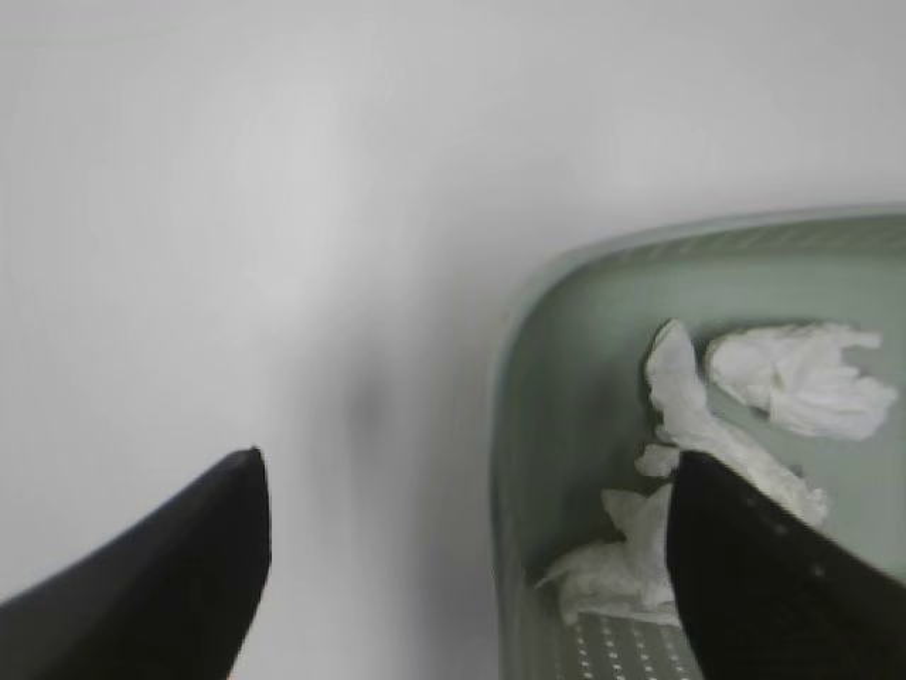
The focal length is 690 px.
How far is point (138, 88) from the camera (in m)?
0.234
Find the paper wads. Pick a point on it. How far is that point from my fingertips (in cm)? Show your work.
Where the fingertips would meet: at (469, 508), depth ≈ 12.0 cm
Paper wads: at (801, 380), depth ≈ 23.0 cm
Forward = object depth - fingertip depth = 23.0 - 12.0 = 11.0 cm
Right of the fingertips ≈ 11.1 cm
Down from the fingertips ≈ -1.3 cm
Total distance = sqrt(forward^2 + right^2 + down^2) = sqrt(11.0^2 + 11.1^2 + (-1.3)^2) = 15.7 cm
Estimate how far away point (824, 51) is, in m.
0.233
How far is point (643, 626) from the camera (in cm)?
23.4
